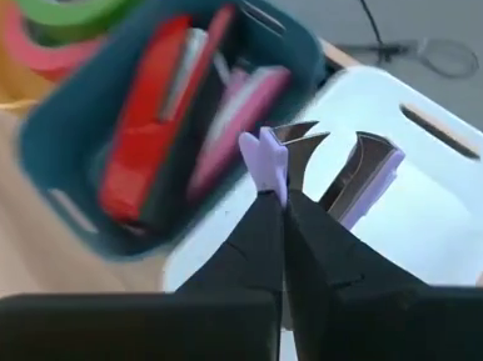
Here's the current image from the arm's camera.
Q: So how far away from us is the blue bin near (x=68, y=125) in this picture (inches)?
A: About 12.4 in.
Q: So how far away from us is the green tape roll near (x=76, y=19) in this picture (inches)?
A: About 12.3 in.
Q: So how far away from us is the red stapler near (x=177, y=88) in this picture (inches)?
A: About 11.4 in.
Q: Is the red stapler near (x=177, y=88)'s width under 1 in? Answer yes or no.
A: No.
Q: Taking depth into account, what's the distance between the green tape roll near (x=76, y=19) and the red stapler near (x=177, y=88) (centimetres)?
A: About 10.2 cm.
